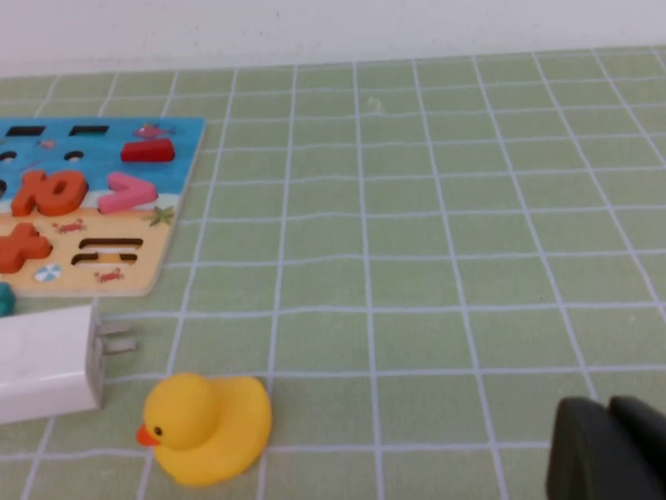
What's the distance from my viewpoint to the spot at pixel (163, 277)? Answer in a sentence.
The spot at pixel (163, 277) appears at a camera distance of 38.8 centimeters.
Which one is more in the foreground, the spot at pixel (485, 472) or the spot at pixel (150, 125)? Answer in a sentence.
Between the spot at pixel (485, 472) and the spot at pixel (150, 125), the one that comes first in depth is the spot at pixel (485, 472).
whether the spot at pixel (486, 498) is farther from the viewer than the spot at pixel (190, 50)
Reply YES or NO.
NO.
Does the spot at pixel (349, 273) sit beyond the 79 centimeters mark from the camera? Reply YES or NO.
NO.
How far from the camera would you say the spot at pixel (196, 9) is? Answer in a sentence.
The depth of the spot at pixel (196, 9) is 55.2 centimeters.
If you stretched a string from the spot at pixel (349, 273) straight to the spot at pixel (485, 472), how long would it be? Answer in a sentence.
From the spot at pixel (349, 273) to the spot at pixel (485, 472) it is 13.8 centimeters.
